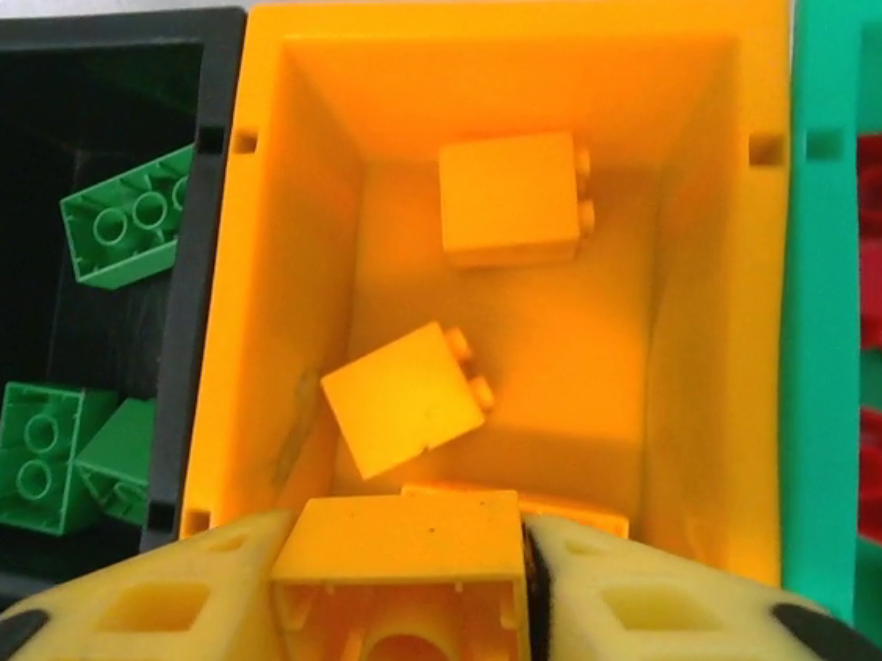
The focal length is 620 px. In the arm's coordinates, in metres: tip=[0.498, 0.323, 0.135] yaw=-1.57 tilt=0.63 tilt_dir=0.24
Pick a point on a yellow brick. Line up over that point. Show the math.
Yellow brick: at (402, 399)
Spot straight below the gripper: (407, 546)
Offset right in the picture ~ -0.014 m
Offset up in the picture ~ 0.024 m
Picture right, in the arm's axes = (cos(yaw), sin(yaw)) = (cos(-1.57), sin(-1.57)) = (0.001, -1.000)
Picture up, in the arm's axes = (-sin(yaw), cos(yaw)) = (1.000, 0.001)
Move = offset right * picture right + offset up * picture up = -0.014 * (0.001, -1.000) + 0.024 * (1.000, 0.001) = (0.024, 0.014) m
Goal = tip + move = (0.498, 0.323) + (0.024, 0.014) = (0.522, 0.337) m
Distance to move = sqrt(0.024**2 + 0.014**2) = 0.028 m
Lined up before moving (within 0.02 m)? 0.028 >= 0.02, so no
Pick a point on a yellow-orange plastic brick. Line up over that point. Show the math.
Yellow-orange plastic brick: at (399, 589)
Spot straight below the gripper: (407, 546)
Offset right in the picture ~ 0.001 m
Offset up in the picture ~ -0.003 m
Picture right, in the arm's axes = (cos(yaw), sin(yaw)) = (cos(-1.57), sin(-1.57)) = (0.001, -1.000)
Picture up, in the arm's axes = (-sin(yaw), cos(yaw)) = (1.000, 0.001)
Move = offset right * picture right + offset up * picture up = 0.001 * (0.001, -1.000) + (-0.003) * (1.000, 0.001) = (-0.003, -0.001) m
Goal = tip + move = (0.498, 0.323) + (-0.003, -0.001) = (0.495, 0.322) m
Distance to move = sqrt((-0.003)**2 + (-0.001)**2) = 0.003 m
Lined up before moving (within 0.02 m)? 0.003 < 0.02, so yes
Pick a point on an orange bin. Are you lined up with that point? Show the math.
Orange bin: at (626, 355)
Spot straight below the gripper: (407, 546)
Offset right in the picture ~ 0.051 m
Offset up in the picture ~ 0.036 m
Picture right, in the arm's axes = (cos(yaw), sin(yaw)) = (cos(-1.57), sin(-1.57)) = (0.001, -1.000)
Picture up, in the arm's axes = (-sin(yaw), cos(yaw)) = (1.000, 0.001)
Move = offset right * picture right + offset up * picture up = 0.051 * (0.001, -1.000) + 0.036 * (1.000, 0.001) = (0.036, -0.051) m
Goal = tip + move = (0.498, 0.323) + (0.036, -0.051) = (0.534, 0.272) m
Distance to move = sqrt(0.036**2 + (-0.051)**2) = 0.062 m
Lined up (within 0.02 m)? 0.062 >= 0.02, so no
